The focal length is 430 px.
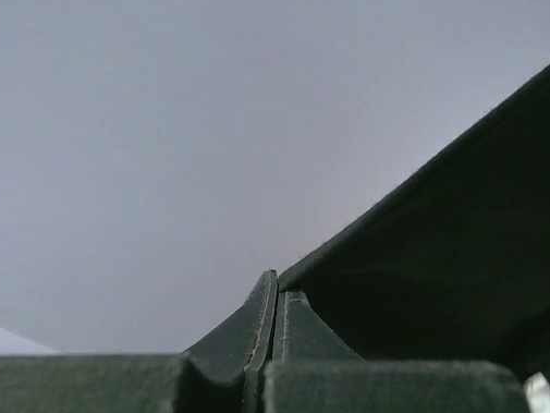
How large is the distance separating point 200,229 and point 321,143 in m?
0.259

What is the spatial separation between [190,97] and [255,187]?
18.3cm

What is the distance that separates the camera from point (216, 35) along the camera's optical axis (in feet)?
2.136

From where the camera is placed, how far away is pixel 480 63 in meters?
0.817

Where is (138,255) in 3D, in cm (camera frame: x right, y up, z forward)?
(-22.5, -8.2, 71.5)

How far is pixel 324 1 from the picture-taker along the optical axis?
68.9 cm

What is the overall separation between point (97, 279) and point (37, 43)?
14.00 inches

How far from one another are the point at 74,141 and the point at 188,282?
11.58 inches

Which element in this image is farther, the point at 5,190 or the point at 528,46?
the point at 528,46

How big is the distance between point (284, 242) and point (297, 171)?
13.5 centimetres

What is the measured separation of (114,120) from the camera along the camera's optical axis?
0.643m

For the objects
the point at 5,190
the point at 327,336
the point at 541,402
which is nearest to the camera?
the point at 327,336

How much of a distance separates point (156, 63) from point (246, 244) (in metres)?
0.329

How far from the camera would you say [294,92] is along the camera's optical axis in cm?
71.7

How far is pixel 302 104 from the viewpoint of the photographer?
72.7cm

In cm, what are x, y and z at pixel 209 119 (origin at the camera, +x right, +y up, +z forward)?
(-10.2, 13.6, 68.5)

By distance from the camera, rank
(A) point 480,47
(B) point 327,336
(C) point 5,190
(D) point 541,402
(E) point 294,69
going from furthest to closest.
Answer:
(A) point 480,47 > (E) point 294,69 > (C) point 5,190 > (D) point 541,402 > (B) point 327,336

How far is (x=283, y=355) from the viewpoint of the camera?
7.8 cm

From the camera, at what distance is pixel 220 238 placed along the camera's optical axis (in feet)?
2.468

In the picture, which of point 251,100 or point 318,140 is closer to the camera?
point 251,100

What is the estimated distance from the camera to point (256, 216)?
29.99 inches

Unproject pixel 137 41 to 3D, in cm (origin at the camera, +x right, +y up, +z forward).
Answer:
(-19.2, 23.0, 62.0)
